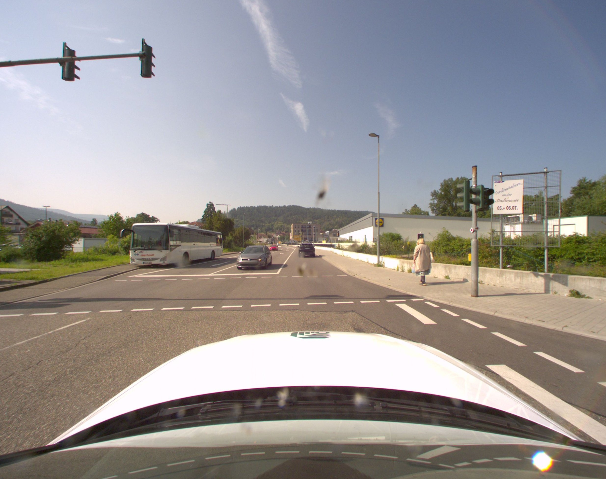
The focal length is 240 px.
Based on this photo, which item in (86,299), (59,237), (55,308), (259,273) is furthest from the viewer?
(59,237)

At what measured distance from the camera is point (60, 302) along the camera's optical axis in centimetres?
665

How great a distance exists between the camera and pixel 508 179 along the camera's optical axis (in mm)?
8451

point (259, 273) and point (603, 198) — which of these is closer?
point (259, 273)

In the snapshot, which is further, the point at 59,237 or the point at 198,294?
the point at 59,237

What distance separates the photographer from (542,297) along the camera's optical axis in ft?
18.9

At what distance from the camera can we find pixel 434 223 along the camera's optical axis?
54.6 metres

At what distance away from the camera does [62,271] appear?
38.8 feet

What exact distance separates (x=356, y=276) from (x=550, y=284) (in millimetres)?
6090

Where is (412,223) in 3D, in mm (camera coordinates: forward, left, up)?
(54845, -25534, 3537)

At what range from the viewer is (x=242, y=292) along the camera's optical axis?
7.53 m

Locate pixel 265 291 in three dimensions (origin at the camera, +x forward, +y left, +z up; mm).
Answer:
(7602, 1178, -1645)

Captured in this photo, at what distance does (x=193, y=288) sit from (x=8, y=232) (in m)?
26.1

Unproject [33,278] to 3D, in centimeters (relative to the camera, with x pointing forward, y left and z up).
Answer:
(965, 1071, -154)

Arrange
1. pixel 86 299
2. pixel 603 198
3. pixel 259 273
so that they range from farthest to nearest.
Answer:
pixel 603 198
pixel 259 273
pixel 86 299

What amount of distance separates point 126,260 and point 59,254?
13.8ft

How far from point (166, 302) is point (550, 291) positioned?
34.1 feet

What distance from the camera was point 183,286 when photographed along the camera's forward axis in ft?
29.1

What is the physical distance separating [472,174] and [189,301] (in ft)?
27.6

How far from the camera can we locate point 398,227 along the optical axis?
54.9m

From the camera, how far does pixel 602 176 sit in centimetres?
4168

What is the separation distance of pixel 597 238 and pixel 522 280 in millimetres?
17950

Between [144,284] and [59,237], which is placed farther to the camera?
[59,237]
